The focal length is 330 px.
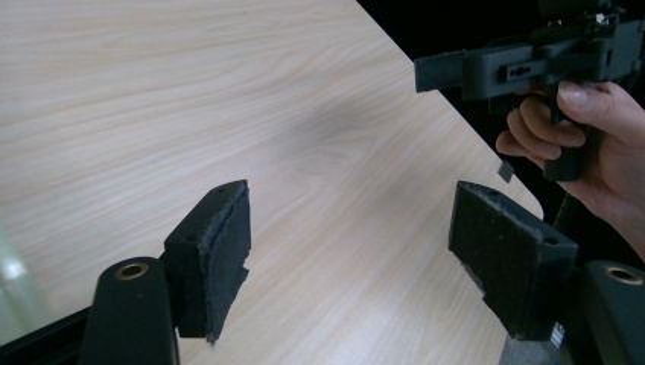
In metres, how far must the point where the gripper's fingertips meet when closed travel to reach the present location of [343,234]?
0.175

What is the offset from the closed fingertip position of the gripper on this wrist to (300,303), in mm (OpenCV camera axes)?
(-25, 79, 122)

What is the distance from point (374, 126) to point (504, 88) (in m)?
0.207

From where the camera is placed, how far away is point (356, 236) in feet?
0.957

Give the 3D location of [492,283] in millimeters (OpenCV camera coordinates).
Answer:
(41, 25, 80)

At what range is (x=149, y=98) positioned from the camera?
25.8cm

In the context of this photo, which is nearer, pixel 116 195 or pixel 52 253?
pixel 52 253

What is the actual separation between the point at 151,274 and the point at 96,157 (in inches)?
7.71

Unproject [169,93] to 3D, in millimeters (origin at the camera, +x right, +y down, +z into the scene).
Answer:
(-125, -73, 269)

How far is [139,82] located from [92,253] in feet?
0.458

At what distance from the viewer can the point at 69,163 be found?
20.7 cm

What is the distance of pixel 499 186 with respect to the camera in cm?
46.2

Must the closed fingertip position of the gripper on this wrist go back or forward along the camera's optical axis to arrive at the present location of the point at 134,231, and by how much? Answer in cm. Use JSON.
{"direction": "forward", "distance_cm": 9.3}

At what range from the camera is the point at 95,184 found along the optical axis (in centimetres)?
20.8

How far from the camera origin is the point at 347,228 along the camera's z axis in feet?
0.955

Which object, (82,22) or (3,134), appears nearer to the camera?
(3,134)

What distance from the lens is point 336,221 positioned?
0.949 ft

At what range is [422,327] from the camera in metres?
0.276

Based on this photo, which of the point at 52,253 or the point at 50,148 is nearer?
the point at 52,253

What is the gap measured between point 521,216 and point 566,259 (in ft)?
0.041

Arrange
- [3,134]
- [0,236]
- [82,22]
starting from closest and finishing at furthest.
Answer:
[0,236] → [3,134] → [82,22]

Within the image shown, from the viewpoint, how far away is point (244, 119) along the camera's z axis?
0.295m

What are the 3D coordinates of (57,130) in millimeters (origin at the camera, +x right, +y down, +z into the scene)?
(-173, -34, 213)

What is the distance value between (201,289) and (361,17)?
0.525m

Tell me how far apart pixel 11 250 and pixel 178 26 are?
0.231 meters

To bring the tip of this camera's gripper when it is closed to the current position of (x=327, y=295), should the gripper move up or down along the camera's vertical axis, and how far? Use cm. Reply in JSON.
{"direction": "down", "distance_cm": 7.8}

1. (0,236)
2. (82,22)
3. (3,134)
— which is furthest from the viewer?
(82,22)
